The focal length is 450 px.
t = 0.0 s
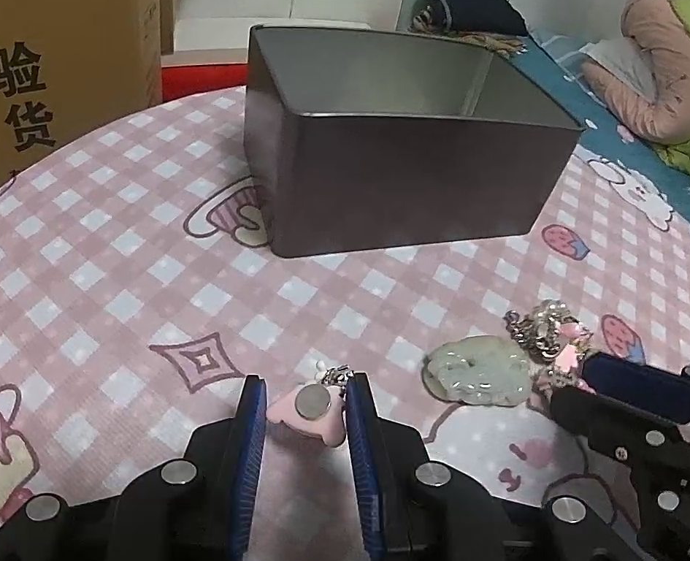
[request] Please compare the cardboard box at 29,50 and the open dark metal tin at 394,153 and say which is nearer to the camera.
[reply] the open dark metal tin
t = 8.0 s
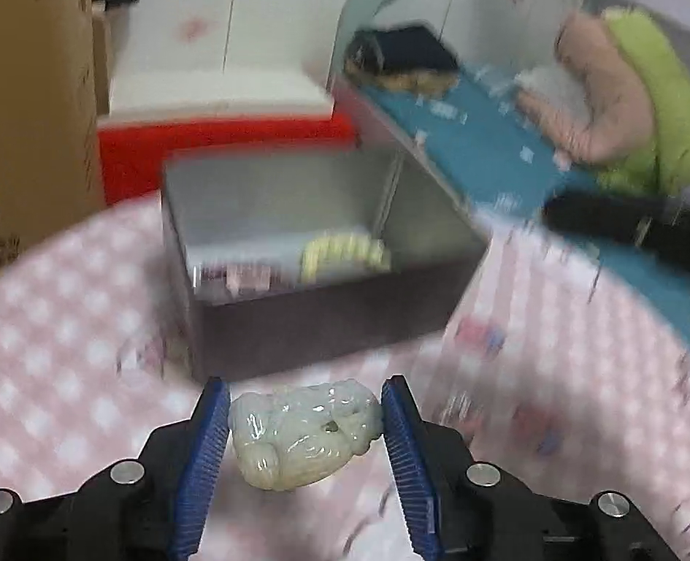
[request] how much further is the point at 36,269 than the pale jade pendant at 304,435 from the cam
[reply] approx. 10.9 centimetres
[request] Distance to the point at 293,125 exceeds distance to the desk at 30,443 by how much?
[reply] approx. 107.1 centimetres
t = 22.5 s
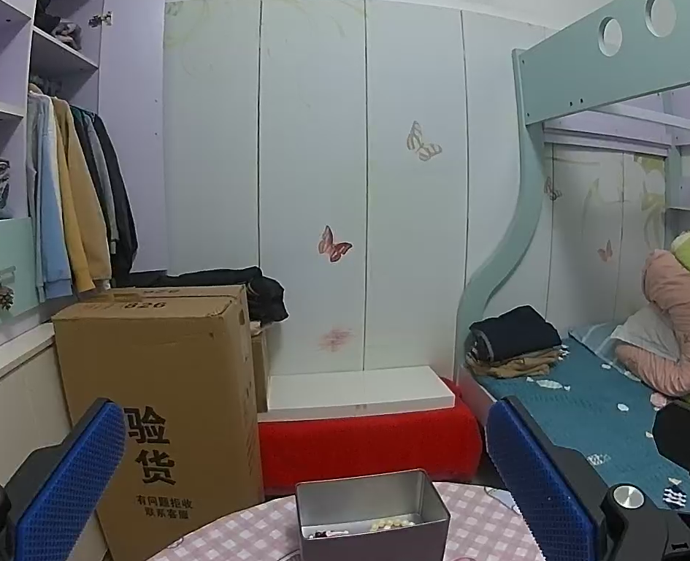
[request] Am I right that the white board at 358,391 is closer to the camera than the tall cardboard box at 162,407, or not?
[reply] no
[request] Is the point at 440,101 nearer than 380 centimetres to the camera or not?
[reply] yes
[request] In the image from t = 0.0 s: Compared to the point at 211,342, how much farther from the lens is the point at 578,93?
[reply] approx. 112.7 centimetres
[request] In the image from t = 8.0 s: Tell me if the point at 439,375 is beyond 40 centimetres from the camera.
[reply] no
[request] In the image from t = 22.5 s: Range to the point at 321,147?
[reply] approx. 164.0 centimetres
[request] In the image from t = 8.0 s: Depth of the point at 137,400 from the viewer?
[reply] approx. 18.8 centimetres
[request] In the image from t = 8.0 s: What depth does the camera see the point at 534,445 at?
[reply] approx. 21.6 centimetres
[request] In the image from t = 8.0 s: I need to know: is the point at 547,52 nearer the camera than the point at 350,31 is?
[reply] no
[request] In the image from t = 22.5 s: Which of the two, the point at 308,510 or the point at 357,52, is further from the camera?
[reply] the point at 357,52
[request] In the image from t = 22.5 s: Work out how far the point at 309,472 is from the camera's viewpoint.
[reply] approx. 145.1 centimetres
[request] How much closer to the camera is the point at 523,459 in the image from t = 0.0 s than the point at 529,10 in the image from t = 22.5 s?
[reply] 148.2 centimetres
